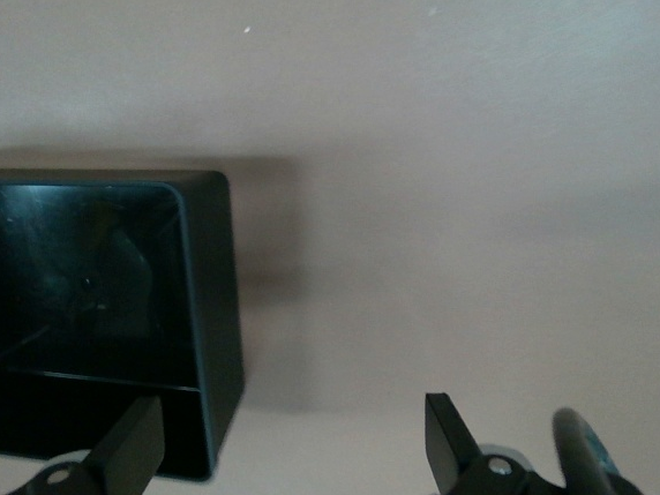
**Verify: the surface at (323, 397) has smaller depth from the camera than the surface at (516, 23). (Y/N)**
N

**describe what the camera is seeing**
An open black box sits at the left on a pale, mostly bare surface, with dark gripper parts poking in at the bottom.

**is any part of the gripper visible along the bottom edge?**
Yes, it is.

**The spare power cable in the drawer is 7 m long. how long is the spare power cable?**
The spare power cable is 7 m long.

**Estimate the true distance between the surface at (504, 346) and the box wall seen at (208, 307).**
9.8 inches

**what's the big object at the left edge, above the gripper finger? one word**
Box

